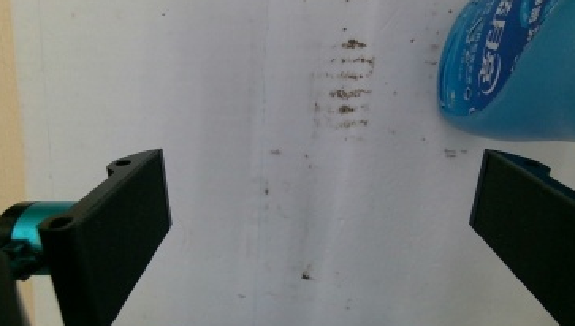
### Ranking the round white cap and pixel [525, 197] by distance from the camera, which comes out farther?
not in frame

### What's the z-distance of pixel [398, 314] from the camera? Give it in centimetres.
27.3 centimetres

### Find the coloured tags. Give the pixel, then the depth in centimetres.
coloured tags not visible

